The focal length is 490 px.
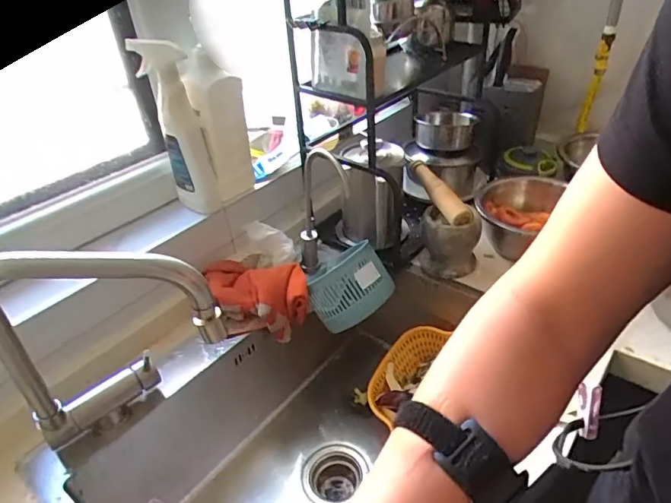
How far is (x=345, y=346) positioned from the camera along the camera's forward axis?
0.99 m

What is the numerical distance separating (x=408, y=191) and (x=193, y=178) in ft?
1.46

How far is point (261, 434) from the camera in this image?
85.2 cm

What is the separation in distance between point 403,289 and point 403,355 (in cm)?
13.0

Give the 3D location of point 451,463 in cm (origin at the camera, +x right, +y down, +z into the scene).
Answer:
(7.2, 13.1, 30.3)

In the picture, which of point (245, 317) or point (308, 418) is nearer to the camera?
point (245, 317)

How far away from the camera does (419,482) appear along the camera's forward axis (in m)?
0.30

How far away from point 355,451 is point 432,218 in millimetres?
425

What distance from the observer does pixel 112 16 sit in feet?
2.23

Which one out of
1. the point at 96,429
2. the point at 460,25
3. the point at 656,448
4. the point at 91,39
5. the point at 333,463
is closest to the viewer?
the point at 656,448

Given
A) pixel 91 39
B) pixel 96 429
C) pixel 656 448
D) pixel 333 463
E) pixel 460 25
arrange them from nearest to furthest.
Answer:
pixel 656 448
pixel 96 429
pixel 91 39
pixel 333 463
pixel 460 25

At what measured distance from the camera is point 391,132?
1.14 m

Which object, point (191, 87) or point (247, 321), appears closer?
point (191, 87)

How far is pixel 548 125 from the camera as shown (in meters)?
1.20

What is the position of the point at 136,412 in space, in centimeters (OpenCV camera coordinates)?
(-27.5, 22.2, 67.7)

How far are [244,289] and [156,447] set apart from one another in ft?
0.85

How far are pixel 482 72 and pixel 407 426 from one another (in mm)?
938

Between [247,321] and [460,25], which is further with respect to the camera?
[460,25]

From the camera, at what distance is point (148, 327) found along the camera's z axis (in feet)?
2.41

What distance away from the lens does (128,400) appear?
2.135ft

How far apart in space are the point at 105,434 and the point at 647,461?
0.62m

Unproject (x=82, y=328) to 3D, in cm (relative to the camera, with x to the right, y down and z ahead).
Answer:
(-34.9, 10.7, 67.6)

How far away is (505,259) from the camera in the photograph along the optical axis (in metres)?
0.89
